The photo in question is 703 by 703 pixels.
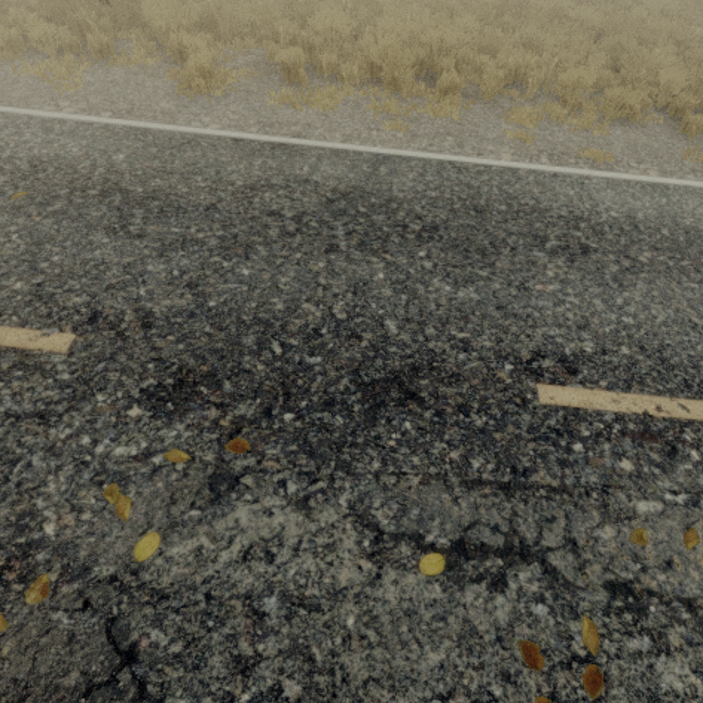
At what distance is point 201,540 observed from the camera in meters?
2.80

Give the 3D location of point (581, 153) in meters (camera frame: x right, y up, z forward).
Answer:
(3.18, 2.74, 6.29)

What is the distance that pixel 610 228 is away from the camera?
496 centimetres

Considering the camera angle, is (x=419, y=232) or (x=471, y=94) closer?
(x=419, y=232)

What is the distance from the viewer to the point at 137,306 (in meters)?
3.87

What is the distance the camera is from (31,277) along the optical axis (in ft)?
13.2

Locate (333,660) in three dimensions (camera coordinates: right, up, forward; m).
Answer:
(-0.08, -1.54, 2.49)

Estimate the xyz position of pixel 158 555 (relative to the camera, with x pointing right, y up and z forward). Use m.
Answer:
(-1.06, -1.11, 2.75)

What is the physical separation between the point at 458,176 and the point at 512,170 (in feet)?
2.50

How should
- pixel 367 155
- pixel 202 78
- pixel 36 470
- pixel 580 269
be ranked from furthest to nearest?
pixel 202 78
pixel 367 155
pixel 580 269
pixel 36 470

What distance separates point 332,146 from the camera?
19.3ft

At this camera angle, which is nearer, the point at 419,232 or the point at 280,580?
the point at 280,580

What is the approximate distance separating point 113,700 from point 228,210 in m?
3.91

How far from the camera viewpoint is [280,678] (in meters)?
2.44

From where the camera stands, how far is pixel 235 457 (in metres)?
3.12

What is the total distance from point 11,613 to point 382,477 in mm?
2056

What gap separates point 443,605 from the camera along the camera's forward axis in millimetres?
2646

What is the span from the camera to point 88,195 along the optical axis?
483 cm

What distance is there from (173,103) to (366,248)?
14.4 ft

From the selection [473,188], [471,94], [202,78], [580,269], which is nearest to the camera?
[580,269]

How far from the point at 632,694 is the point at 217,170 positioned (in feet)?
18.2

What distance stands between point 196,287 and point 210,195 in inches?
56.6

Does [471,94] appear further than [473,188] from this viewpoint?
Yes
